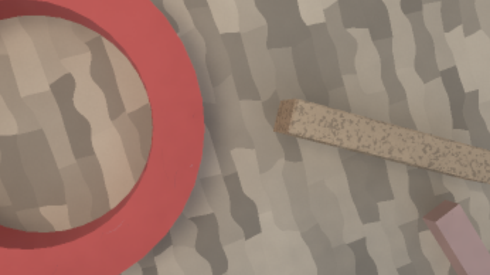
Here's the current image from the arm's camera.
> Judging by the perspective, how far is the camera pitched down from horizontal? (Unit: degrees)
79 deg.
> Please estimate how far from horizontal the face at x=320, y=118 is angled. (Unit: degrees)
0 deg.
